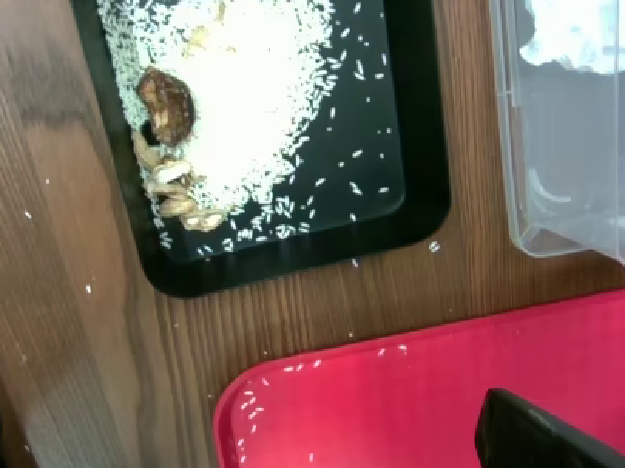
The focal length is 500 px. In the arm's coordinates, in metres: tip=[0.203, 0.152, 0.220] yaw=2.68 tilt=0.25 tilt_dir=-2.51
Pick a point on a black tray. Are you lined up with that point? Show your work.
Black tray: pixel (400, 218)
Going straight down, the gripper lands at: (194, 205)
Gap right in the picture ≈ 0.139 m
Gap up in the picture ≈ -0.009 m
Picture right, in the arm's axes = (cos(yaw), sin(yaw)) = (cos(2.68), sin(2.68)) = (-0.895, 0.445)
Picture up, in the arm's axes = (-sin(yaw), cos(yaw)) = (-0.445, -0.895)
Move = gap right * picture right + gap up * picture up = 0.139 * (-0.895, 0.445) + (-0.009) * (-0.445, -0.895) = (-0.120, 0.070) m
Goal = tip + move = (0.203, 0.152) + (-0.120, 0.070) = (0.083, 0.222) m
Distance to move = sqrt((-0.120)^2 + 0.070^2) = 0.139 m
Lined up (within 0.02 m)? 0.139 >= 0.02, so no
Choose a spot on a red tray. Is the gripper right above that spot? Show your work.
Red tray: pixel (346, 422)
Going straight down, the gripper lands at: (194, 205)
Gap right in the picture ≈ 0.114 m
Gap up in the picture ≈ -0.168 m
Picture right, in the arm's axes = (cos(yaw), sin(yaw)) = (cos(2.68), sin(2.68)) = (-0.895, 0.445)
Picture up, in the arm's axes = (-sin(yaw), cos(yaw)) = (-0.445, -0.895)
Move = gap right * picture right + gap up * picture up = 0.114 * (-0.895, 0.445) + (-0.168) * (-0.445, -0.895) = (-0.027, 0.201) m
Goal = tip + move = (0.203, 0.152) + (-0.027, 0.201) = (0.176, 0.353) m
Distance to move = sqrt((-0.027)^2 + 0.201^2) = 0.203 m
Lined up (within 0.02 m)? 0.203 >= 0.02, so no
